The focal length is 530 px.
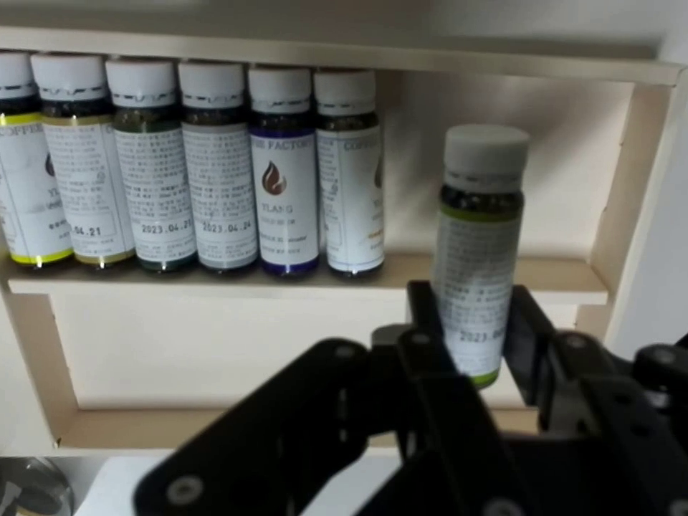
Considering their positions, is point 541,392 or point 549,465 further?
point 541,392

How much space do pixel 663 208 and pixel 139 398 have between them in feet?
0.861

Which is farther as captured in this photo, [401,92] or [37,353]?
[37,353]

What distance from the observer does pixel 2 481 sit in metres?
0.272

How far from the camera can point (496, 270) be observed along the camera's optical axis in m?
0.153

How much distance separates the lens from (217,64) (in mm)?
180

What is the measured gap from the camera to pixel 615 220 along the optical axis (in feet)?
0.692

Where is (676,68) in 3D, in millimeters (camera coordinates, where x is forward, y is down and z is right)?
(170, -63, 111)

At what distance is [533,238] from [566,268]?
2.0 centimetres

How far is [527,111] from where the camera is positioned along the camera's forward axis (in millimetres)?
203

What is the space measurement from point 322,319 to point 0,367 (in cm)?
13.6

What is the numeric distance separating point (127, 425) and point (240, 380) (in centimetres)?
5.8

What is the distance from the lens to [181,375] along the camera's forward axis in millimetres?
262

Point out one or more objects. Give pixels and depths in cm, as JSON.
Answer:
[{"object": "wooden tray", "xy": [300, 51], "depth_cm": 17.4}, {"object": "slat", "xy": [150, 287], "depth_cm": 21.3}, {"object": "white-capped bottle", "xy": [479, 236], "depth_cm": 14.9}]

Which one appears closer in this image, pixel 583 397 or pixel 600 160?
pixel 583 397

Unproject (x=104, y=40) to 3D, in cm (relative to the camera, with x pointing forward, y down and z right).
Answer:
(17.3, -6.9, -7.6)

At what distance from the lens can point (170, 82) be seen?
0.607 ft

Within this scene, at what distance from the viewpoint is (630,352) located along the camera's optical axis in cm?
25.9
